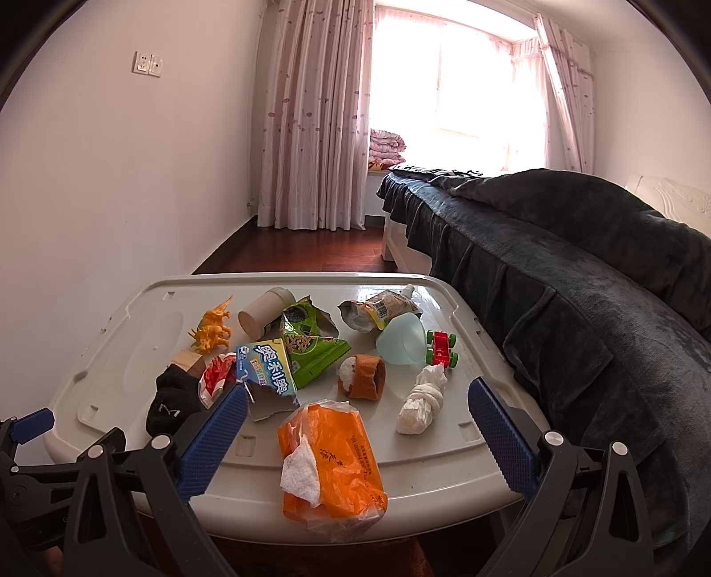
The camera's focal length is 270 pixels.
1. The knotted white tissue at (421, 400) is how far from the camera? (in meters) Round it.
Approximately 0.25 m.
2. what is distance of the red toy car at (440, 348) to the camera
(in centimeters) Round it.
That's 34 cm.
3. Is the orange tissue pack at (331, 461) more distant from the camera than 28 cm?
no
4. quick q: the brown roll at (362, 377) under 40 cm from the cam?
yes
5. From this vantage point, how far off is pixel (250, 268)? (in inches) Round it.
The depth is 54 in.
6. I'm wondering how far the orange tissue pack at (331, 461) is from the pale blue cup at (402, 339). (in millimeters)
Somewhere around 177 mm.
